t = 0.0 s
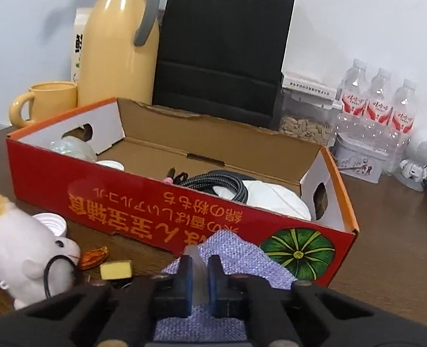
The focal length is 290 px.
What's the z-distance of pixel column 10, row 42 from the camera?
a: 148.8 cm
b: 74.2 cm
b
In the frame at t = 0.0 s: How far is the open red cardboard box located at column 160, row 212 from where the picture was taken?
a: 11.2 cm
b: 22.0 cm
b
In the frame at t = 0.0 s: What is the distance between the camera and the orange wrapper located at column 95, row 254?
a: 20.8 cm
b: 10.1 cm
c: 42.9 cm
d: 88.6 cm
a
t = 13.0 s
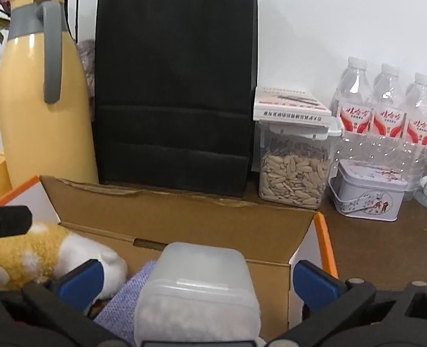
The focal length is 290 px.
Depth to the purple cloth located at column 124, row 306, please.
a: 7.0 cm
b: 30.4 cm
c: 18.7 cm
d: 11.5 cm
c
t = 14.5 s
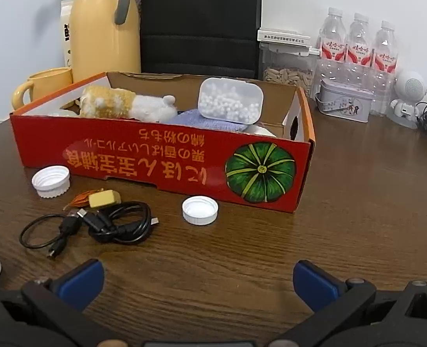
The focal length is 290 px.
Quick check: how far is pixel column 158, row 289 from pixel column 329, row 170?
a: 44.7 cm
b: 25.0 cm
b
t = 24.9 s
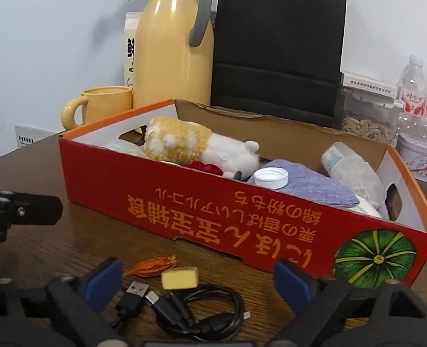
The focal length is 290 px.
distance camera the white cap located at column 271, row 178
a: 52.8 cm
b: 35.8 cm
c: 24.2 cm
c
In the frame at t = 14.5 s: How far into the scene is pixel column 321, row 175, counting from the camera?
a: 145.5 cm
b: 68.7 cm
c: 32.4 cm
c
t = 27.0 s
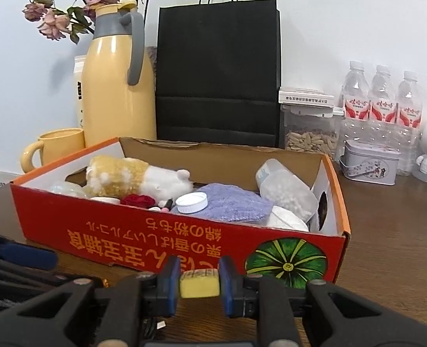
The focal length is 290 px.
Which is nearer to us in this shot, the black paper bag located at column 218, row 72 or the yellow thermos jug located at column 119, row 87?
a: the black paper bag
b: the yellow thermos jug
b
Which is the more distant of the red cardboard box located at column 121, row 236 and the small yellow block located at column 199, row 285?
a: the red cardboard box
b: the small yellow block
a
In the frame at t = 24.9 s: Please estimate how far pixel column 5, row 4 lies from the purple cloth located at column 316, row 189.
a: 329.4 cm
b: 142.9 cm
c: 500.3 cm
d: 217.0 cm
b
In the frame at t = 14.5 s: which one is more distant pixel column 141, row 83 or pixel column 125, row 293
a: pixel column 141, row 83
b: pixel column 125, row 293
a
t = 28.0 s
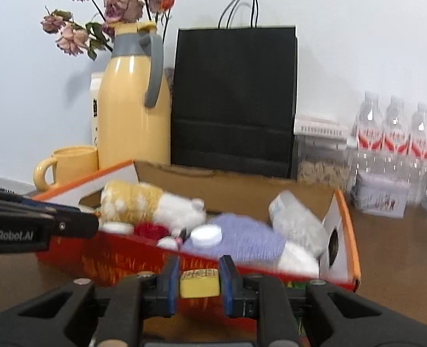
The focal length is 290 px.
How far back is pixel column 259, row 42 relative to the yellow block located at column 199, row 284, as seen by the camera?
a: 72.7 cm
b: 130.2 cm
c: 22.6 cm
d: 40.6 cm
d
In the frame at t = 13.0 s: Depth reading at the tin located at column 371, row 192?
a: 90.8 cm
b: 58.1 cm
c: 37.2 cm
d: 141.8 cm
c
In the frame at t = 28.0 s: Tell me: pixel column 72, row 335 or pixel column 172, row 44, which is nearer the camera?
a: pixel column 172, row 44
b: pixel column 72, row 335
b
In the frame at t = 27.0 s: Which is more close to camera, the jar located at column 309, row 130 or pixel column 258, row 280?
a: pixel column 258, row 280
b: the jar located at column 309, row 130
a
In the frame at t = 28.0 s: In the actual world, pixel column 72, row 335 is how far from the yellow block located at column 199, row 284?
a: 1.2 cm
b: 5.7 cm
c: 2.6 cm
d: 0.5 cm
b
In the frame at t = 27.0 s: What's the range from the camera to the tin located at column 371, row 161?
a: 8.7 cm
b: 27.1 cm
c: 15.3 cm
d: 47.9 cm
d
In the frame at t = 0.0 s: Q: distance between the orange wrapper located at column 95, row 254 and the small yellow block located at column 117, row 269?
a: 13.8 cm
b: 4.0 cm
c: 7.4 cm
b
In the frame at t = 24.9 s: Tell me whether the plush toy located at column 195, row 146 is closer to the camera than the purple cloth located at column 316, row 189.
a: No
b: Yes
a
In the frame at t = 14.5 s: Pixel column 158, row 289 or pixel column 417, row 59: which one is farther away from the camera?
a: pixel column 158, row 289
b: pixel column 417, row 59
b
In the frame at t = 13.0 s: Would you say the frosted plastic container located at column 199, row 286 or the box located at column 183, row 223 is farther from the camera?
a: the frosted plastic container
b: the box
b
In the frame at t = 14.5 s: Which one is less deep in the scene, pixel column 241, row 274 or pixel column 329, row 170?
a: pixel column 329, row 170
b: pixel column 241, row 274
b
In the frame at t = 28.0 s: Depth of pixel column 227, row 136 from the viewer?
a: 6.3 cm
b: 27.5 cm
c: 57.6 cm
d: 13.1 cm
c
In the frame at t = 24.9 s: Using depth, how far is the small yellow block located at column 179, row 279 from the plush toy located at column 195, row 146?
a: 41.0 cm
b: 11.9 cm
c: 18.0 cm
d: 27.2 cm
c
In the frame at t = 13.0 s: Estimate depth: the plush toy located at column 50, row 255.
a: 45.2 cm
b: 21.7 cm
b
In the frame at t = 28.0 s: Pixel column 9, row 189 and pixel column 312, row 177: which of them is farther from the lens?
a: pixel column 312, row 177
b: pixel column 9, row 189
b
